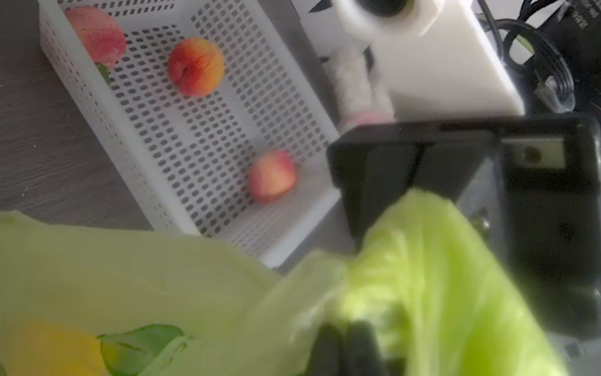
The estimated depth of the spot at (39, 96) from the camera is 43.2cm.
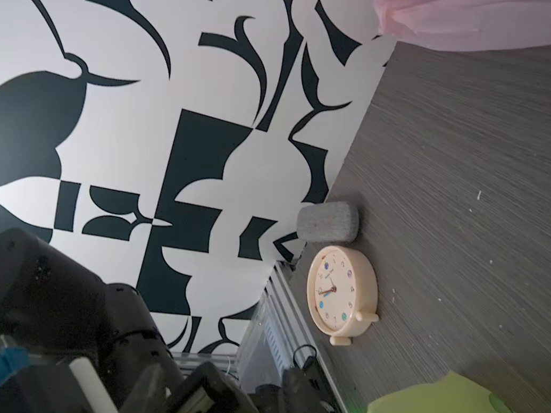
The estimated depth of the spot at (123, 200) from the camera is 61.3cm.
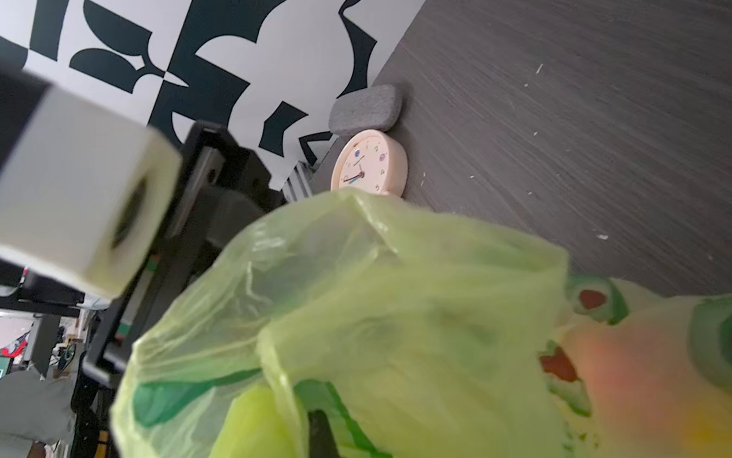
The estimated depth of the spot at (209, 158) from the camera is 13.7cm.
